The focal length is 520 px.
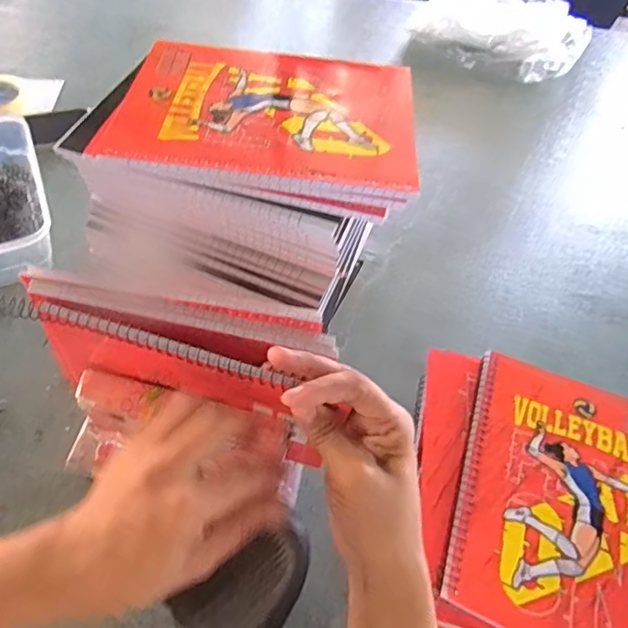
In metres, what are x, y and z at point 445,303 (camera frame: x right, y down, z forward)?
(0.144, -0.014, 0.608)

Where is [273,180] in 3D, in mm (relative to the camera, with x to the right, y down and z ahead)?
(-26, -82, 311)

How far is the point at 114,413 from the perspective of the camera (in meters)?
0.343

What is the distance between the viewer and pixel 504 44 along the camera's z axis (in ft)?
3.025

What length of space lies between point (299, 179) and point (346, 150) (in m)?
0.042

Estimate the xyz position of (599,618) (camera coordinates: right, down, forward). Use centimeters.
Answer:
(16.9, 18.3, 35.0)

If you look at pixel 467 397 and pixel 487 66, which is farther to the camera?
pixel 487 66

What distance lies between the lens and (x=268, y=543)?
1.251 feet

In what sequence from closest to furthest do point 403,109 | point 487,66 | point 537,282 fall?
point 403,109
point 537,282
point 487,66

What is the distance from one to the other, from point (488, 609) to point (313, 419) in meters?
0.169

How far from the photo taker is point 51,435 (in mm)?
438

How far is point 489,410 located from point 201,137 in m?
0.295

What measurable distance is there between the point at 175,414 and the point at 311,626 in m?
0.213

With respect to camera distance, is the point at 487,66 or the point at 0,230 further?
the point at 487,66

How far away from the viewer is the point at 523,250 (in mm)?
675

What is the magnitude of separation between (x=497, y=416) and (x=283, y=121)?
271 millimetres

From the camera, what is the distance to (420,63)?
3.180ft

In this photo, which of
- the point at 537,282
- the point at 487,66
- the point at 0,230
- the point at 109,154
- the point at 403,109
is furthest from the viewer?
the point at 487,66

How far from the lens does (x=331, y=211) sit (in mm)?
319

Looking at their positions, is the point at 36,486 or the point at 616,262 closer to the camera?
the point at 36,486

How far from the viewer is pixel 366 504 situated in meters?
0.273

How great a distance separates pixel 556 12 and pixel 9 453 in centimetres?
115.5

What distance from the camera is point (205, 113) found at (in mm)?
337
